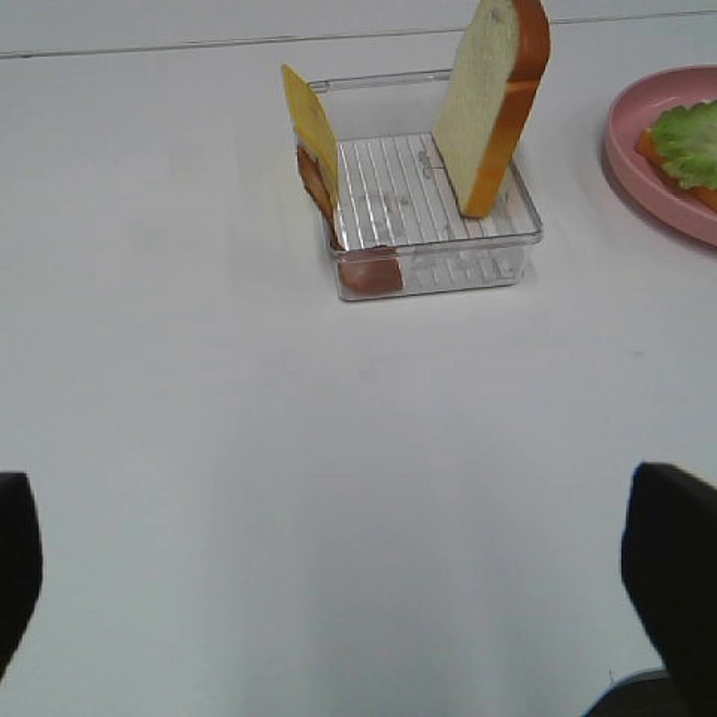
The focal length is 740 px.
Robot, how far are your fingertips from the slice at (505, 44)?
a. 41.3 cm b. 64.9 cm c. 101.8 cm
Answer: a
